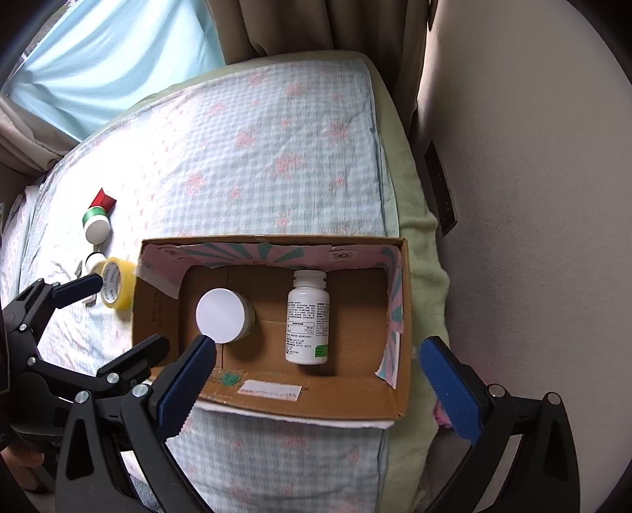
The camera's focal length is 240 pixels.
Would the yellow tape roll located at (115, 288) be more than 21 centimeters from the camera in this shot? Reply YES or NO.
YES.

Find out if the white lid located at (221, 316) is farther than 16 centimeters from the camera
Reply YES or NO.
YES.

What's the distance to the open cardboard box located at (316, 407) from the camera position?
20.5 centimeters.

How far are the white pill bottle located at (308, 320) and the spot at (424, 333) from each other?
16.4 centimeters.

Depth estimate for the white pill bottle located at (308, 320), please.
26.1 centimeters.

